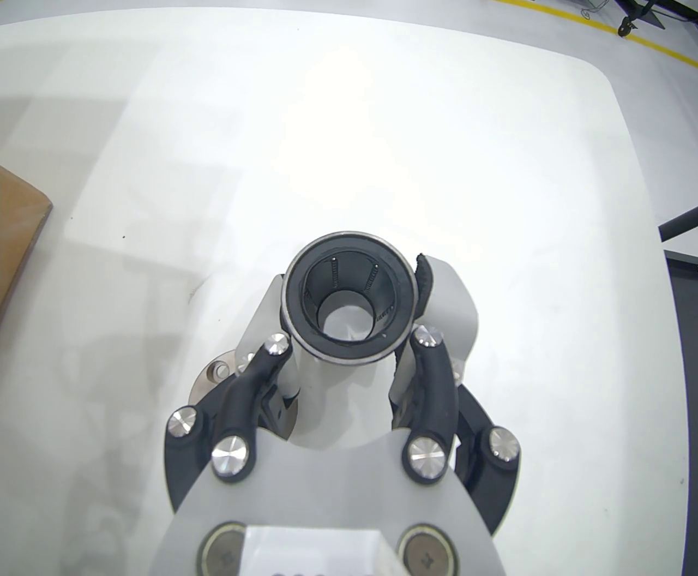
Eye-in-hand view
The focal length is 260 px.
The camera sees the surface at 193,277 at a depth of 17.3cm.
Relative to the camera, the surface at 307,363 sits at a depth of 16.3cm.
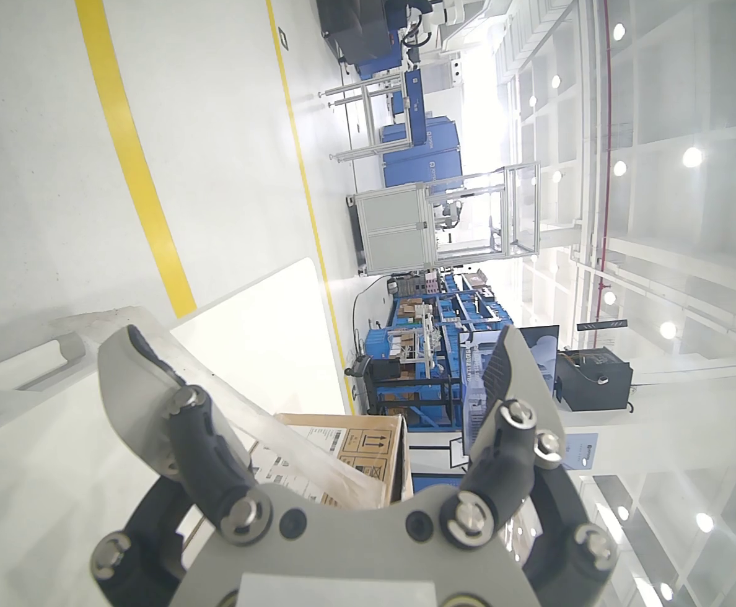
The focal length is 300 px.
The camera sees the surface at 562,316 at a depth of 717.5cm.
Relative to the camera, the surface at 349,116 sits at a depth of 398.7cm.
